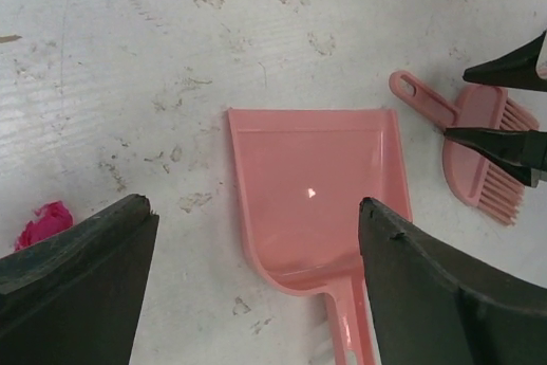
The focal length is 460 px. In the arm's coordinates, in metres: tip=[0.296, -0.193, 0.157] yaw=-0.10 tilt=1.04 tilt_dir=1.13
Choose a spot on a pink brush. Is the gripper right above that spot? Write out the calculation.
Pink brush: pixel (484, 186)
Spot straight below the gripper: (141, 193)
Gap right in the image ≈ 0.315 m
Gap up in the image ≈ 0.005 m
Image right, in the arm's axes = (cos(yaw), sin(yaw)) = (cos(-0.10), sin(-0.10)) = (0.995, -0.100)
Image up, in the arm's axes = (-sin(yaw), cos(yaw)) = (0.100, 0.995)
Move = gap right × image right + gap up × image up = 0.315 × (0.995, -0.100) + 0.005 × (0.100, 0.995) = (0.314, -0.027) m
New position = tip + move = (0.296, -0.193) + (0.314, -0.027) = (0.610, -0.220) m
Length of the move = √(0.314² + (-0.027)²) = 0.315 m
Lined up (within 0.02 m)? 0.315 ≥ 0.02, so no
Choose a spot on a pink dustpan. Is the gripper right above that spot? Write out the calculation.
Pink dustpan: pixel (316, 158)
Spot straight below the gripper: (141, 193)
Gap right in the image ≈ 0.127 m
Gap up in the image ≈ 0.026 m
Image right, in the arm's axes = (cos(yaw), sin(yaw)) = (cos(-0.10), sin(-0.10)) = (0.995, -0.100)
Image up, in the arm's axes = (-sin(yaw), cos(yaw)) = (0.100, 0.995)
Move = gap right × image right + gap up × image up = 0.127 × (0.995, -0.100) + 0.026 × (0.100, 0.995) = (0.129, 0.013) m
New position = tip + move = (0.296, -0.193) + (0.129, 0.013) = (0.425, -0.180) m
Length of the move = √(0.129² + 0.013²) = 0.130 m
Lined up (within 0.02 m)? 0.130 ≥ 0.02, so no
